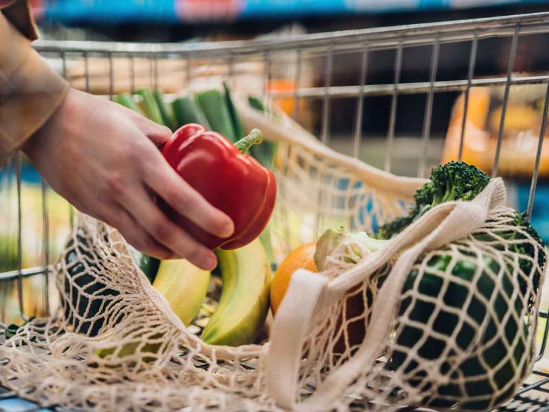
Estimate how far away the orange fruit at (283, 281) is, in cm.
63.8
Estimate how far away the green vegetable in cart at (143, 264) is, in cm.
71.4
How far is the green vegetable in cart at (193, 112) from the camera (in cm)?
95.5
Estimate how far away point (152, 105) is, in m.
0.933
